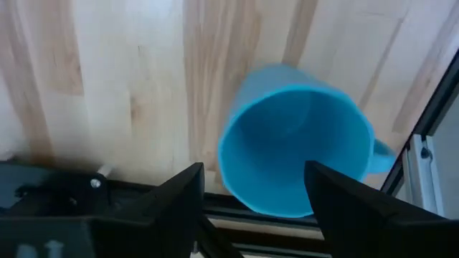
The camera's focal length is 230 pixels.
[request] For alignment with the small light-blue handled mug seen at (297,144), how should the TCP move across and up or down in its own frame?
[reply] Right by 4.8 centimeters and down by 2.6 centimeters.
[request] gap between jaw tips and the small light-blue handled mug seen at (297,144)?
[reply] Roughly 10.8 centimeters.
